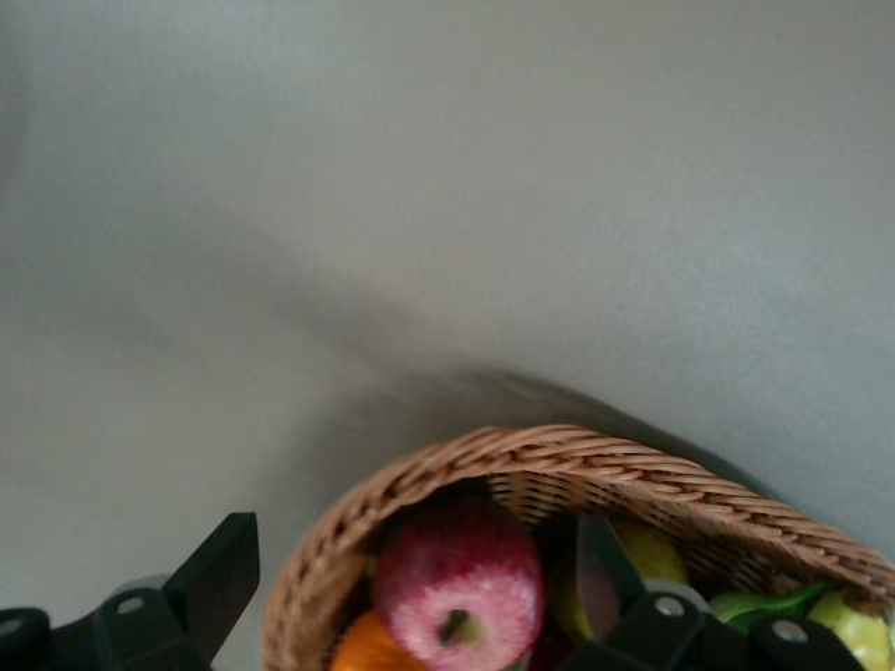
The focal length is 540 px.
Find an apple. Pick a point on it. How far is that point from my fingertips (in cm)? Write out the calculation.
Where the fingertips would meet: at (417, 546), depth ≈ 16.4 cm
Apple: at (457, 583), depth ≈ 21.2 cm
Forward = object depth − fingertip depth = 21.2 − 16.4 = 4.8 cm
Right of the fingertips ≈ 1.3 cm
Down from the fingertips ≈ 3.3 cm
Distance = √(forward² + right² + down²) = √(4.8² + 1.3² + 3.3²) = 6.0 cm
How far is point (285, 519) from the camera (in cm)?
30.2
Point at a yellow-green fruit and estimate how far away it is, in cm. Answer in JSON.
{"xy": [862, 628], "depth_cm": 24.7}
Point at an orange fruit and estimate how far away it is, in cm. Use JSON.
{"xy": [368, 649], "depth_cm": 25.2}
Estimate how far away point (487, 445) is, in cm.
22.0
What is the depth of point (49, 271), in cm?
26.9
